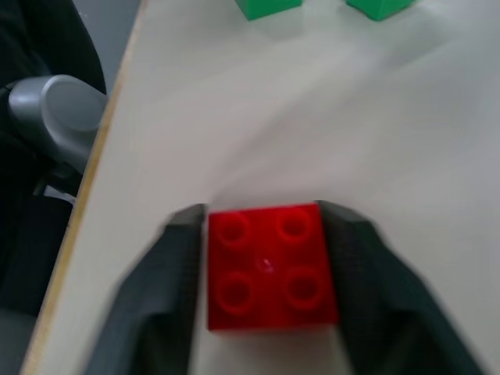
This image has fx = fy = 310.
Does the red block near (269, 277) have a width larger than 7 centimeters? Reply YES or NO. NO.
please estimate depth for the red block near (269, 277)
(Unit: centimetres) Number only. 8.1
